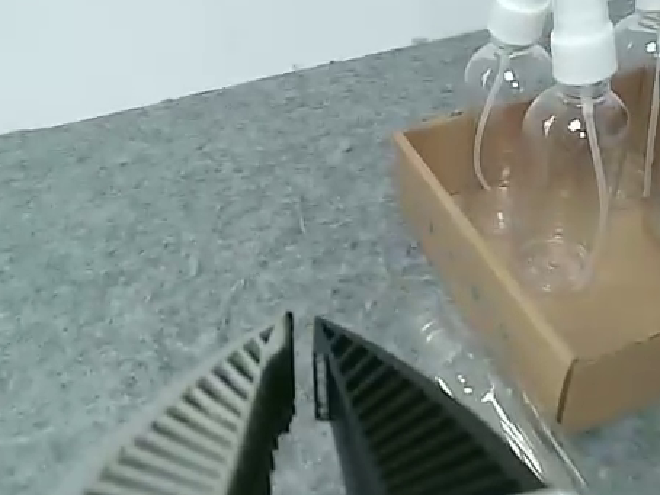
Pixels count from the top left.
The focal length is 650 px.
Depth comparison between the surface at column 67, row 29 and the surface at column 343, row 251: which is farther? the surface at column 67, row 29
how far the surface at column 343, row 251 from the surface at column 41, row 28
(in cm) approx. 32.1 cm
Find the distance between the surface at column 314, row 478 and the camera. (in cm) approx. 29.2 cm
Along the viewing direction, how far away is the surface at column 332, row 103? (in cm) approx. 53.1 cm
